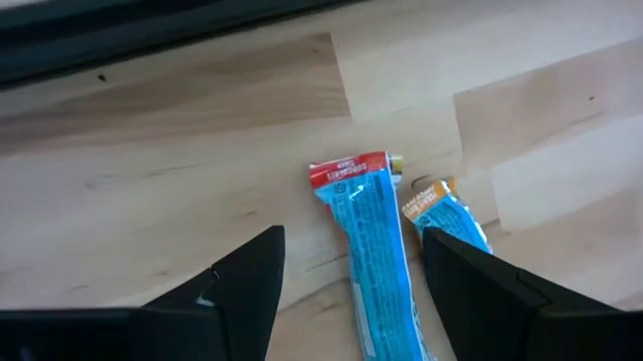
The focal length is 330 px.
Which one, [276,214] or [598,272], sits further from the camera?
[598,272]

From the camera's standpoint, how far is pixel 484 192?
0.18 meters

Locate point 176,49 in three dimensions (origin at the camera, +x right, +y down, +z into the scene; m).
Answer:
(-0.062, -0.056, 0.135)

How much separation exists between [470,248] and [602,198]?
17.1 cm

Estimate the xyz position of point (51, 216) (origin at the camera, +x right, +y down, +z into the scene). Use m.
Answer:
(-0.115, 0.014, 0.135)

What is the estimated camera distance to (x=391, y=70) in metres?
0.16

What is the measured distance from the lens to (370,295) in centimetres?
14.7

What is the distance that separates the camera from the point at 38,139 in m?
0.13

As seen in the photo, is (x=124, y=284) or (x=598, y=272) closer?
(x=124, y=284)

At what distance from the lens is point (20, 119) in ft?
0.42

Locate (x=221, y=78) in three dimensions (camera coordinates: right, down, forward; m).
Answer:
(-0.045, -0.046, 0.141)

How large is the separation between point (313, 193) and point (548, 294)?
0.11 meters

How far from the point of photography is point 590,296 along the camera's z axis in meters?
0.21

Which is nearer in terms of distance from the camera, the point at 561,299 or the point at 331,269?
the point at 561,299

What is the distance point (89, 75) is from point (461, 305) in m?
0.16

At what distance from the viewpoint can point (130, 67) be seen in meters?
0.13

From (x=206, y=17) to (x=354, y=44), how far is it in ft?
0.21

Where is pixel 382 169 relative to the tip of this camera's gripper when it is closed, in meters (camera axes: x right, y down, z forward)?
(0.014, -0.025, 0.028)

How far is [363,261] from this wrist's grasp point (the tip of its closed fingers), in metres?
0.04

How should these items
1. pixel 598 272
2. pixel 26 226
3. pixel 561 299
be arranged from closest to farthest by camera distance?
pixel 561 299 < pixel 26 226 < pixel 598 272

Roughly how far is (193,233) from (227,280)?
9.0cm

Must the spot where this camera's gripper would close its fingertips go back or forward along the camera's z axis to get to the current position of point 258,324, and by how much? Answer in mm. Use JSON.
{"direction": "back", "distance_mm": 32}

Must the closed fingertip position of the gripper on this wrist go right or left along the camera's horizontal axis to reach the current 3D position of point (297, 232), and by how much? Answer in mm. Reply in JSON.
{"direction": "left", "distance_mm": 23}

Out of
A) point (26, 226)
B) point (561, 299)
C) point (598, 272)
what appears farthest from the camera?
point (598, 272)

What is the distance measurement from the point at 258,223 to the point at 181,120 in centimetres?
5.7

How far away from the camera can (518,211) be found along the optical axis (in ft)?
0.61

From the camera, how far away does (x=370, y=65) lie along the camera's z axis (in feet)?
0.51
